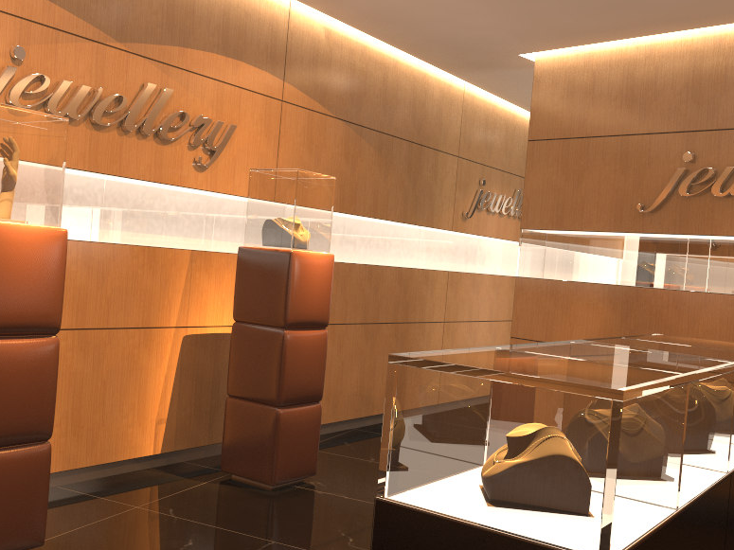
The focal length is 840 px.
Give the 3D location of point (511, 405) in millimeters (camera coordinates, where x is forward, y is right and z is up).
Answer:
(1980, 337, -305)

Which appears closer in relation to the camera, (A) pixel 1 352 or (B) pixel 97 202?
(A) pixel 1 352

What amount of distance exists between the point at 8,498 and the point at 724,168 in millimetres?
5043

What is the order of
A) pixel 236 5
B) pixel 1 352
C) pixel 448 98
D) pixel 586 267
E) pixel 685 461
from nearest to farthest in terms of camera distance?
pixel 685 461, pixel 1 352, pixel 236 5, pixel 586 267, pixel 448 98

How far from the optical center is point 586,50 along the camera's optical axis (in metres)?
6.83

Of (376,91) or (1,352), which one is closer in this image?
(1,352)

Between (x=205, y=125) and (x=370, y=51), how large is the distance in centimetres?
213

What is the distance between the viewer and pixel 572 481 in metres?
1.89

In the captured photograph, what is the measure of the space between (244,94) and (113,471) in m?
2.68

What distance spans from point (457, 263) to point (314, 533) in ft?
15.2

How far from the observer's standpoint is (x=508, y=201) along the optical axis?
9507 mm

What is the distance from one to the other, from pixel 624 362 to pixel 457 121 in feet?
20.2

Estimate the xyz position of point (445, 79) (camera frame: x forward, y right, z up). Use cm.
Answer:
(815, 75, 189)

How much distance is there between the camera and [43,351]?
3685 mm

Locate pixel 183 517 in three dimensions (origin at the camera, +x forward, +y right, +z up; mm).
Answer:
(4496, -995, -1314)

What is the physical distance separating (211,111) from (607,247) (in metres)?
3.20

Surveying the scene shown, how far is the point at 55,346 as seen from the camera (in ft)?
12.3

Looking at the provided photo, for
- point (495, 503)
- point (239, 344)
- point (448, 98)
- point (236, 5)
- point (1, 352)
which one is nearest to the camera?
point (495, 503)

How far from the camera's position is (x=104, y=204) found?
4.90 metres

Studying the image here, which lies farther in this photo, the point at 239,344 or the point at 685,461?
the point at 239,344

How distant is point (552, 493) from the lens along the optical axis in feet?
6.29

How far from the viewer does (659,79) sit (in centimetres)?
639

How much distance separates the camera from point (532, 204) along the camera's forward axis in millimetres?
7102
